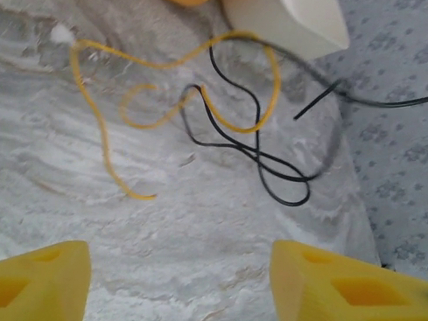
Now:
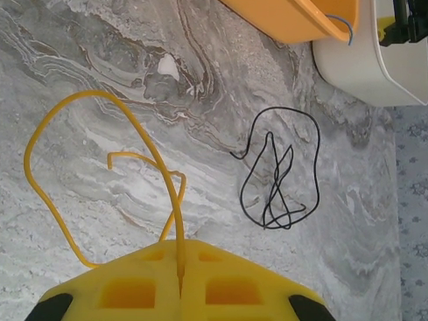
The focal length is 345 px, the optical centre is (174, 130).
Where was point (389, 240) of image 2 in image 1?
[349, 187]
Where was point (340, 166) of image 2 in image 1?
[279, 120]
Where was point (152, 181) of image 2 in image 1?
[65, 146]
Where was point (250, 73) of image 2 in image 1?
[160, 38]
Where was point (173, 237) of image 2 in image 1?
[101, 200]
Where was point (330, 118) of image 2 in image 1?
[259, 76]
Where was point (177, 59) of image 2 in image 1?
[72, 27]
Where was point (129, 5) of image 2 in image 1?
out of view
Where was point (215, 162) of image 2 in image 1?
[136, 123]
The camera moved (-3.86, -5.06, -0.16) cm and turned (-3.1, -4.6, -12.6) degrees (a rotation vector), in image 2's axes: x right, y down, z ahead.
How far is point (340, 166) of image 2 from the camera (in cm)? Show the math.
Same point in image 1: (279, 120)
Lens distortion: small
Corrected for the turn = (279, 120) rotated by (3.1, 4.6, 12.6) degrees = (312, 128)
Shift in y = 128 − 166 = -38 px
Pixels from centre = 128 − 130 = -2 px
Depth = (focal length × move down − pixels from centre × move ahead) / shift = (345 × (-5.06) − (-2) × (-0.16)) / (-38) = (-1745.7 − 0.32) / (-38) = -1746.02 / (-38) = 45.9 cm
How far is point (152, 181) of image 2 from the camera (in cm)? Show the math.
Same point in image 1: (65, 146)
Lens distortion: small
Corrected for the turn = (65, 146) rotated by (3.1, 4.6, 12.6) degrees = (96, 107)
Shift in y = 107 − 181 = -74 px
Pixels from centre = 107 − 130 = -23 px
Depth = (focal length × move down − pixels from centre × move ahead) / shift = (345 × (-5.06) − (-23) × (-0.16)) / (-74) = (-1745.7 − 3.68) / (-74) = -1749.38 / (-74) = 23.6 cm
